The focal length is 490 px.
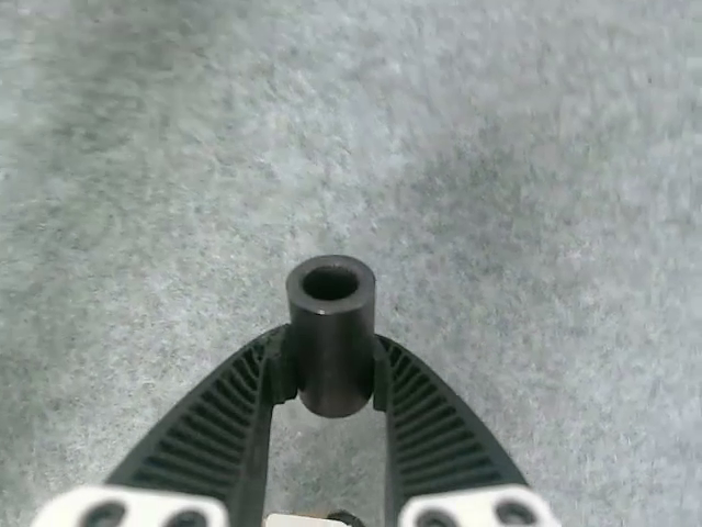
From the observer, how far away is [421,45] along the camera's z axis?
294mm

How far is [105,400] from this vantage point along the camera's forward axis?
0.268 m

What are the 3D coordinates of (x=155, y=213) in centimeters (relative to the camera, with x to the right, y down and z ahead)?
(-11.6, -2.8, 27.7)

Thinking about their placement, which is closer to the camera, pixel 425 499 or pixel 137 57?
pixel 425 499

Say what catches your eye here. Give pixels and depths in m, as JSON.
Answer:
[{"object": "black sleeve", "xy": [330, 331], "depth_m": 0.113}]

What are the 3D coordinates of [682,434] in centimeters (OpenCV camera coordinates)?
(18.6, 9.9, 28.7)

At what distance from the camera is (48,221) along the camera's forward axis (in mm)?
273

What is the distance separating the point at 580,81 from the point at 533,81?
2.9 cm

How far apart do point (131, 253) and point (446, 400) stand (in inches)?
8.94

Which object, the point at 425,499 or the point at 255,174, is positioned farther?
the point at 255,174

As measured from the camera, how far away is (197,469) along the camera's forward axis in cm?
8.5

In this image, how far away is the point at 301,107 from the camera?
0.287 meters

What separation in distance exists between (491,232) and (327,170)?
4.03 inches

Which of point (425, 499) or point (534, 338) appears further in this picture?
point (534, 338)

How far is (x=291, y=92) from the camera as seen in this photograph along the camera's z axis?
28.7 cm

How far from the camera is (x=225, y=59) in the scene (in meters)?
0.286

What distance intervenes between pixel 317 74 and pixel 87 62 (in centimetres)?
13.0

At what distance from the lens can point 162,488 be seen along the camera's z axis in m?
0.080
